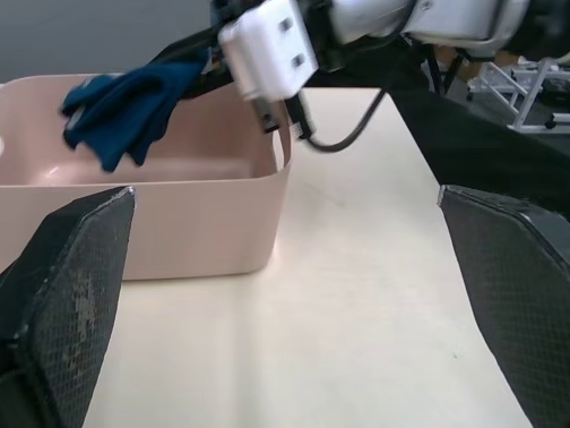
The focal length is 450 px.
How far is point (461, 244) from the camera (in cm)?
9.0
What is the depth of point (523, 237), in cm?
7.1
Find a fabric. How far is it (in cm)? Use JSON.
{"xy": [119, 114], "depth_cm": 28.9}
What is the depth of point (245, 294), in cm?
31.7
